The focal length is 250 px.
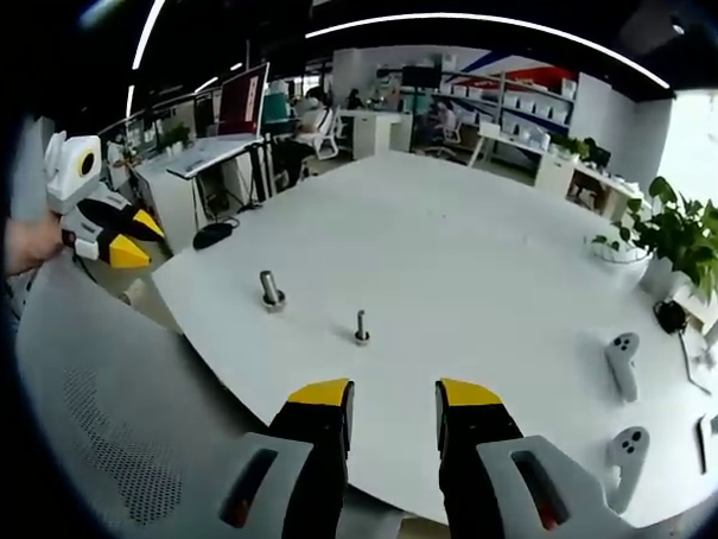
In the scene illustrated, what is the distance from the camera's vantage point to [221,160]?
57.0 centimetres

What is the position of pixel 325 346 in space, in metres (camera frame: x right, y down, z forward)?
(-0.046, 0.102, 0.325)

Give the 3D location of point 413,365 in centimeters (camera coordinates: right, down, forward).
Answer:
(6.8, 12.2, 29.8)

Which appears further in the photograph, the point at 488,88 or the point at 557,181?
the point at 488,88

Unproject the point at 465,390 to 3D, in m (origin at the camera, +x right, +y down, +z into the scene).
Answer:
(0.043, 0.051, 0.089)

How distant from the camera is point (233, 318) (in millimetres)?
361

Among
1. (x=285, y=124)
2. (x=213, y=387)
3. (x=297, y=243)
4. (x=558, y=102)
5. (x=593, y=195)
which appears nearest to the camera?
(x=213, y=387)

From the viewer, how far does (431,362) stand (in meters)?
0.299

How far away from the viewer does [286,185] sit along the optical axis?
2494 millimetres

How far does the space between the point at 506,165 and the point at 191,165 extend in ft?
17.622

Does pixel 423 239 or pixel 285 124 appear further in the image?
pixel 285 124

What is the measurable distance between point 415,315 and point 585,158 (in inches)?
151.69

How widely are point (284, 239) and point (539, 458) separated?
0.550m

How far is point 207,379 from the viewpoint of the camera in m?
0.283

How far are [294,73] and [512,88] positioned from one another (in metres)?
4.755

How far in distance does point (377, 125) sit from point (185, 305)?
376.1 centimetres

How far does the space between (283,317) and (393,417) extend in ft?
0.702

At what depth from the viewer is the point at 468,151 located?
4.429m

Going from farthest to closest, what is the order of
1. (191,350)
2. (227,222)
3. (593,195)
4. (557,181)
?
(593,195)
(557,181)
(227,222)
(191,350)

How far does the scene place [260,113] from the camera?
0.593 meters

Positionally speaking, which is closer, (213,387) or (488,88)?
(213,387)

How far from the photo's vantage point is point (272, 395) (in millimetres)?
266

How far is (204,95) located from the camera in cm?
330.7
